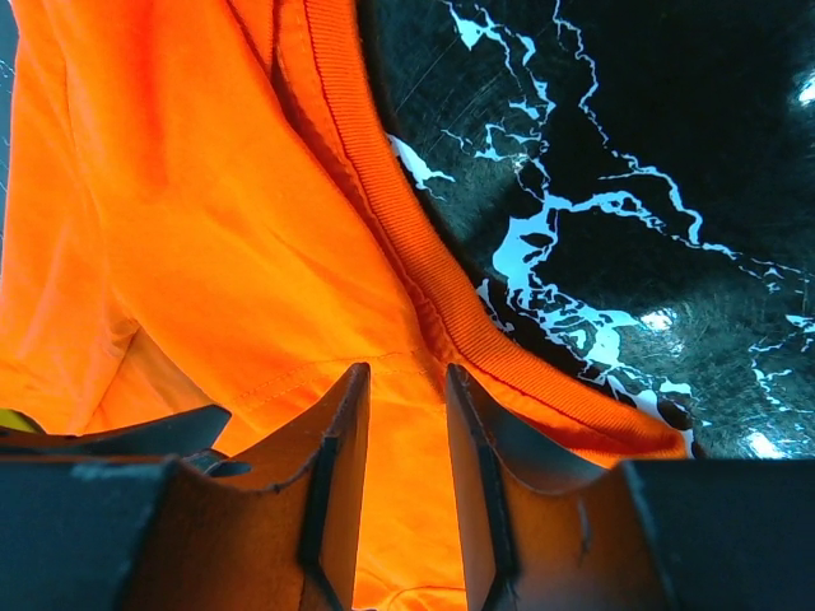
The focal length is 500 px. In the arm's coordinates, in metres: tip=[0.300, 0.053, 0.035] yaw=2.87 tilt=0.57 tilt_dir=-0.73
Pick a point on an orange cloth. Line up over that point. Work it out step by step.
Orange cloth: at (222, 241)
Spot straight below the gripper: (436, 340)
Error right in the image ≈ -0.090 m
Error up in the image ≈ 0.014 m
Image right, in the arm's axes = (cos(yaw), sin(yaw)) = (cos(2.87), sin(2.87)) = (-0.963, 0.268)
Image up, in the arm's axes = (-sin(yaw), cos(yaw)) = (-0.268, -0.963)
Move = error right × image right + error up × image up = -0.090 × (-0.963, 0.268) + 0.014 × (-0.268, -0.963) = (0.083, -0.038) m
Goal = tip + move = (0.300, 0.053) + (0.083, -0.038) = (0.383, 0.015) m
Distance to move = √(0.083² + (-0.038)²) = 0.091 m
Lined up before moving (within 0.02 m)? 0.091 ≥ 0.02, so no
